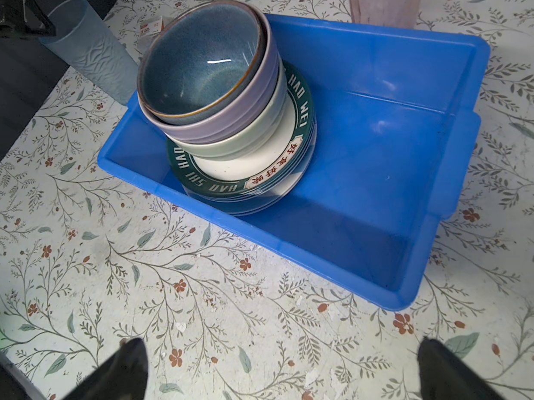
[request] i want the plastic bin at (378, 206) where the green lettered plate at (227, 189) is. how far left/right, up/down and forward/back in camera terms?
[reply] Left 171 mm, up 18 mm and forward 16 mm.
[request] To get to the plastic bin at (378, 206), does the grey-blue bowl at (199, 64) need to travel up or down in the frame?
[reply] Down.
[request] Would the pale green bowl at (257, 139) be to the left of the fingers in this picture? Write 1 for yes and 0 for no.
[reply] 1
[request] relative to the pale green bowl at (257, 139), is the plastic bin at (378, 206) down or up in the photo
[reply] Down.
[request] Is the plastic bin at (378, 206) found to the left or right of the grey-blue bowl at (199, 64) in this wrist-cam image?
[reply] Right.
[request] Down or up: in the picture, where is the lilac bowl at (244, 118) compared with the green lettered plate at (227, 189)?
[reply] Up.
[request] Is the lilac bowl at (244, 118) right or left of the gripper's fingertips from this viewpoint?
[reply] Left.
